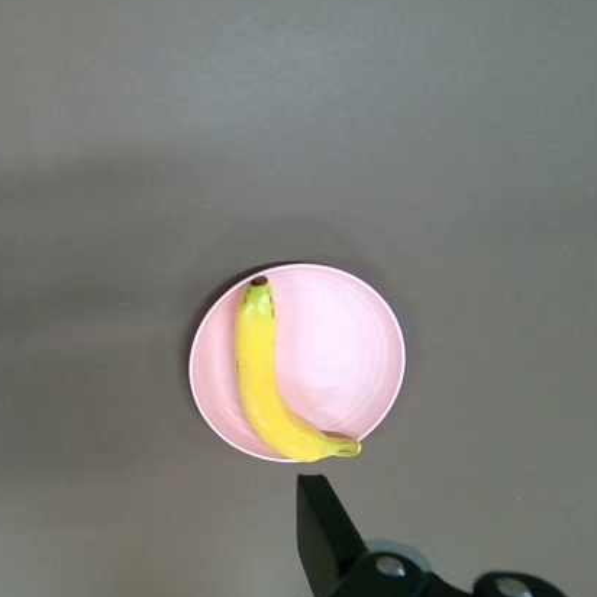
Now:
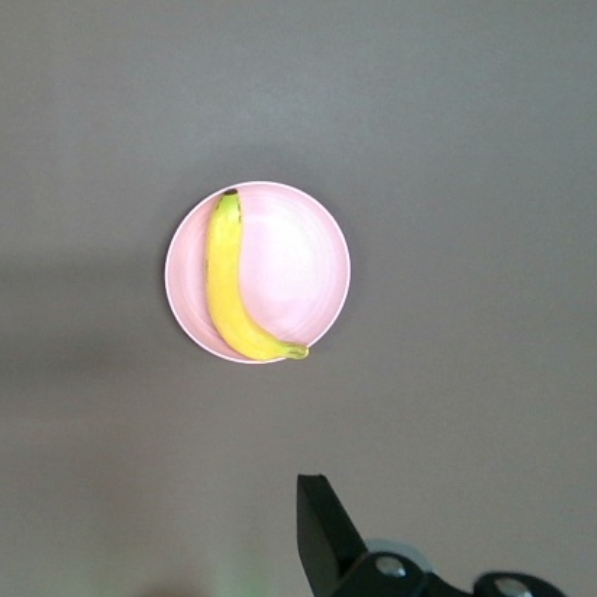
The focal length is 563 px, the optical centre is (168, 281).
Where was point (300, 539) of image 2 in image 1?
on the gripper
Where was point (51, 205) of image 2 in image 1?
[51, 303]
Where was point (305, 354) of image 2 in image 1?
[356, 451]
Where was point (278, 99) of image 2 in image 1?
[309, 161]
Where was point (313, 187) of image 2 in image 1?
[357, 260]
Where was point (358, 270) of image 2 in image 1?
[414, 351]
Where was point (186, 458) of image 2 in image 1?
[228, 555]
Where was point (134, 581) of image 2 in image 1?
out of view
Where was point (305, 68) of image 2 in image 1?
[339, 122]
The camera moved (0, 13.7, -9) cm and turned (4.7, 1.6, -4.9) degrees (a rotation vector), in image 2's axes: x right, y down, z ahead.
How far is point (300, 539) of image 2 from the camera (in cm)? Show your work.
Match in image 1: it moves with the camera, so can't triangulate
Depth by eye ≈ 14.3 cm
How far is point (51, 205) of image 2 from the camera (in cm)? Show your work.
Match in image 1: (51, 303)
Lens distortion: small
With the camera's turn undone = (51, 303) rotated by (-4.7, -1.6, 4.9) degrees = (30, 339)
Disparity in y = 339 − 205 = 134 px
Pixels from centre = 339 − 281 = 58 px
Depth = (focal length × move down − pixels from centre × move ahead) / disparity = (563 × 13.7 − 58 × (-9)) / 134 = (7713.1 − (-522)) / 134 = 8235.1 / 134 = 61.5 cm
